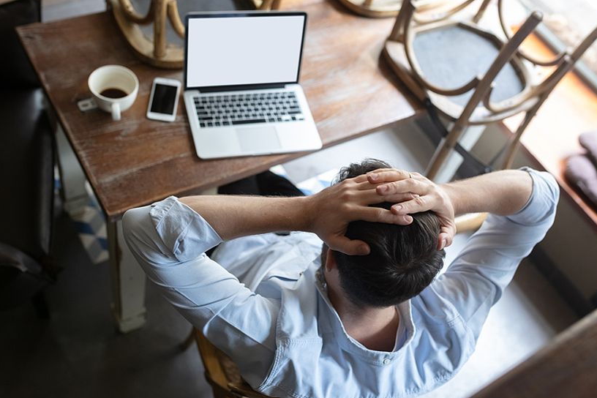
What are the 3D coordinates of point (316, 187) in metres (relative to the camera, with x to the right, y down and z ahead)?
(0.06, -0.04, 1.80)

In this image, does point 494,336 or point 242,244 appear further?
point 494,336

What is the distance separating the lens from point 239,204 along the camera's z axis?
1.00 meters

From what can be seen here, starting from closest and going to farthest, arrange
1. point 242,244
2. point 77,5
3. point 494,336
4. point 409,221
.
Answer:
point 409,221 → point 242,244 → point 494,336 → point 77,5

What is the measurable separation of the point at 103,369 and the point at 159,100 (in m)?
0.87

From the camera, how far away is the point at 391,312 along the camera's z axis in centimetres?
108

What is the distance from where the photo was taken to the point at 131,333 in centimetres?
189

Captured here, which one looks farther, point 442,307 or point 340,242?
point 442,307

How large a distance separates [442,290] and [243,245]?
1.62 ft

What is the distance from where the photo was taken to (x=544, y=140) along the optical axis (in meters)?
2.25

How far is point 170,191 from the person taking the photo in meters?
1.35

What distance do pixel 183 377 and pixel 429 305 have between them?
1011 mm

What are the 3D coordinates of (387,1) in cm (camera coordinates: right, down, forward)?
(29, -65, 189)

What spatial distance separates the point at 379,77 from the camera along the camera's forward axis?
1.73m

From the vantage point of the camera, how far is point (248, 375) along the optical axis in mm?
1068

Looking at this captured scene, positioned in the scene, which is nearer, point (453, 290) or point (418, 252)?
point (418, 252)

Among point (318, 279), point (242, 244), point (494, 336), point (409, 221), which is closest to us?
point (409, 221)

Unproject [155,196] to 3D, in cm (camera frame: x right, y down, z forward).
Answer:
(-33, -1, 134)

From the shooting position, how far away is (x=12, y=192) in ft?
5.32

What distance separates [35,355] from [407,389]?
1.24m

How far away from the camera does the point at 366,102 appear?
5.45ft

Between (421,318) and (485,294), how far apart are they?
144 mm

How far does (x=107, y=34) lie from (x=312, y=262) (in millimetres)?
941
